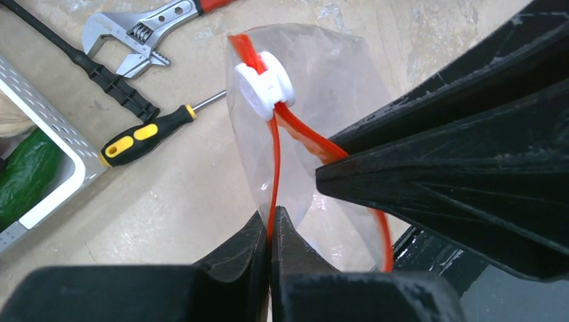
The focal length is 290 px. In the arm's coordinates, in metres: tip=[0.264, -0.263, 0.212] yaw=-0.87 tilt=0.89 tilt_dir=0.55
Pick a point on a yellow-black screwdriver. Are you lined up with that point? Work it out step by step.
Yellow-black screwdriver: pixel (137, 141)
Going straight down, the gripper lands at: (249, 189)
Error right in the image ≈ -0.116 m
Error up in the image ≈ 0.051 m
Image right, in the arm's axes = (cos(yaw), sin(yaw)) = (cos(-0.87), sin(-0.87)) = (0.645, -0.764)
Image up, in the arm's axes = (-sin(yaw), cos(yaw)) = (0.764, 0.645)
Move = error right × image right + error up × image up = -0.116 × (0.645, -0.764) + 0.051 × (0.764, 0.645) = (-0.036, 0.122) m
New position = tip + move = (0.264, -0.263) + (-0.036, 0.122) = (0.228, -0.141) m
Length of the move = √((-0.036)² + 0.122²) = 0.127 m
Lined up (within 0.02 m)? 0.127 ≥ 0.02, so no
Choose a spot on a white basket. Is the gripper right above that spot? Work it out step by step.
White basket: pixel (84, 168)
Going straight down, the gripper lands at: (249, 189)
Error right in the image ≈ -0.139 m
Error up in the image ≈ 0.022 m
Image right, in the arm's axes = (cos(yaw), sin(yaw)) = (cos(-0.87), sin(-0.87)) = (0.645, -0.764)
Image up, in the arm's axes = (-sin(yaw), cos(yaw)) = (0.764, 0.645)
Move = error right × image right + error up × image up = -0.139 × (0.645, -0.764) + 0.022 × (0.764, 0.645) = (-0.073, 0.120) m
New position = tip + move = (0.264, -0.263) + (-0.073, 0.120) = (0.191, -0.143) m
Length of the move = √((-0.073)² + 0.120²) = 0.140 m
Lined up (within 0.02 m)? 0.140 ≥ 0.02, so no
